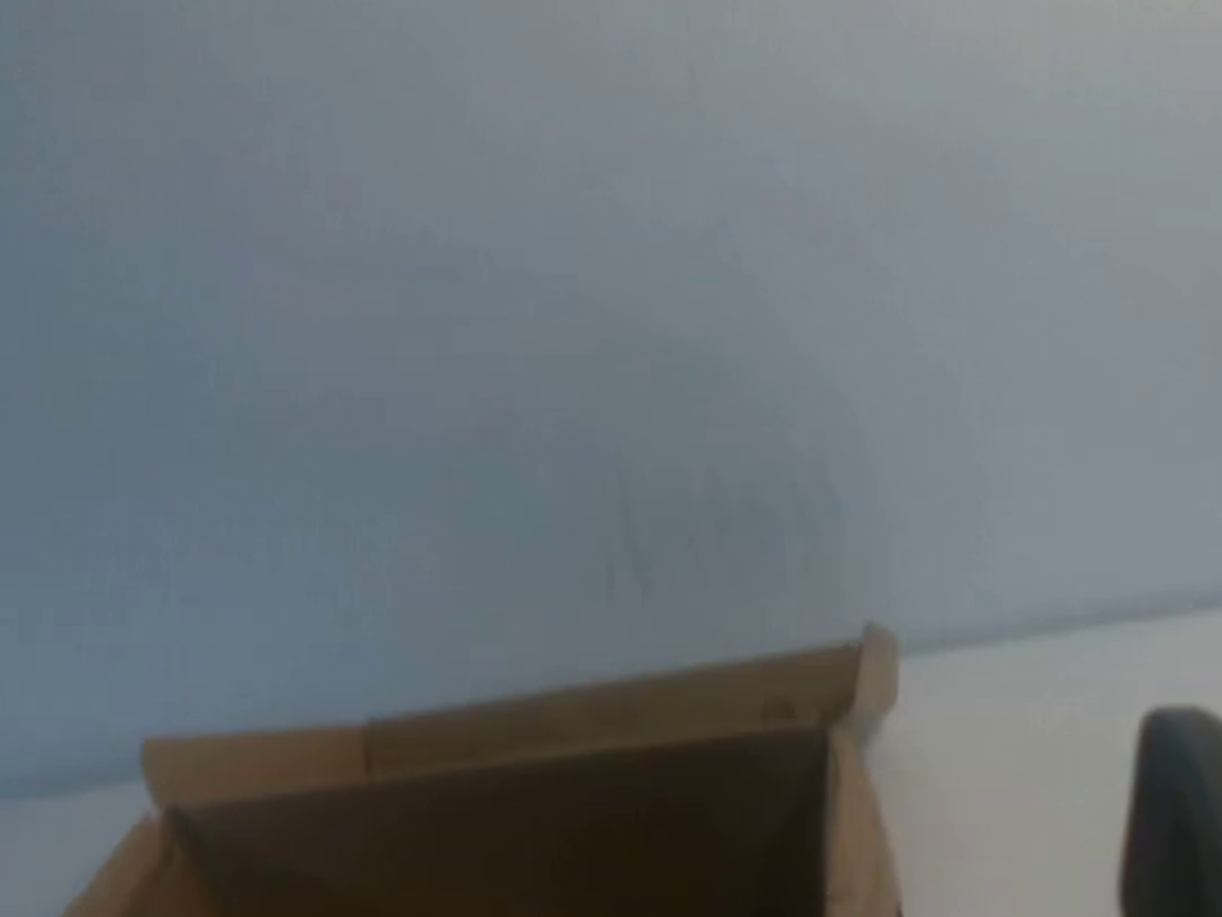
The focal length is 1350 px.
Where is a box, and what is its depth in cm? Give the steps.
Position in the image: (620, 879)
Endpoints: (116, 852), (888, 852)
Apparent size = 888 - 116 = 772 px
Real size ≈ 33.9 cm
Distance from the camera = focal length × real size / apparent size = 1350 × 33.9 / 772 = 59.3 cm
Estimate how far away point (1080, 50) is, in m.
0.639
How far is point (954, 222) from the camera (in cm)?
68.5
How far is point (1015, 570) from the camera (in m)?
0.803
